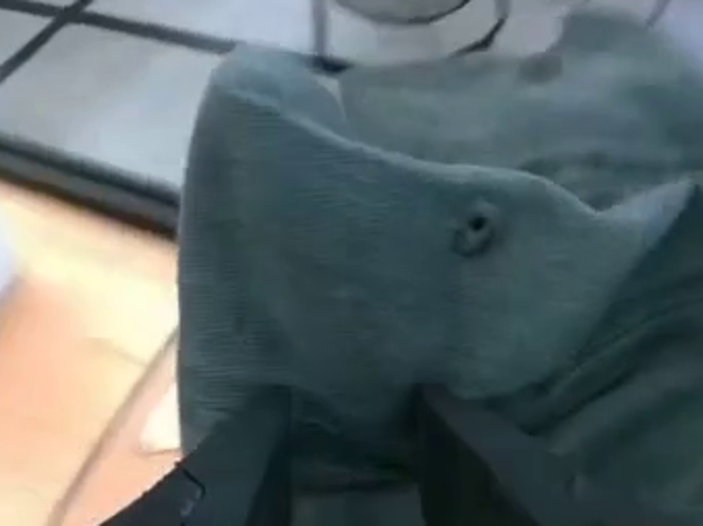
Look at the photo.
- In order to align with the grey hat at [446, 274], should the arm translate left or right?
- Confirmed: right.
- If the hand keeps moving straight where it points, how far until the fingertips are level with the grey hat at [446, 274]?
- Around 10 mm forward.
